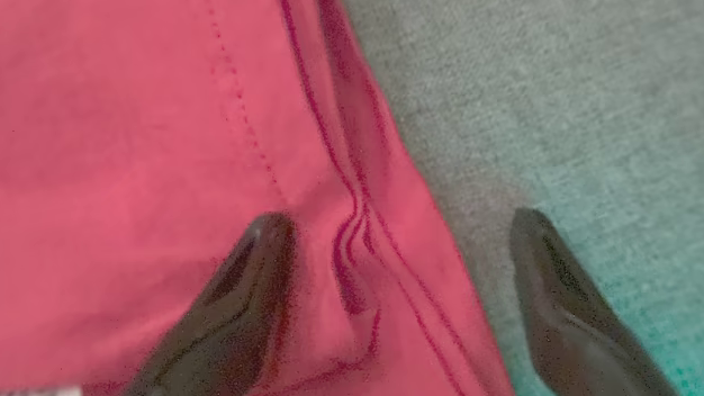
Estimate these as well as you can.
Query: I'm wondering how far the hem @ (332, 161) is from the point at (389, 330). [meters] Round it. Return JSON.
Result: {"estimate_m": 0.03}
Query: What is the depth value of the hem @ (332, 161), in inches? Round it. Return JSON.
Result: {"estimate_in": 4}
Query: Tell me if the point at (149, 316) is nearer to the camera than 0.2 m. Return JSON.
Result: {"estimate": true}
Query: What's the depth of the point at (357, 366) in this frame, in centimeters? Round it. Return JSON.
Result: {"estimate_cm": 9}
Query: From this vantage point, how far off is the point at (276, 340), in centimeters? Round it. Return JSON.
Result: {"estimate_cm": 10}
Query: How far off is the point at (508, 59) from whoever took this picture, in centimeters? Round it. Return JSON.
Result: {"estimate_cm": 11}
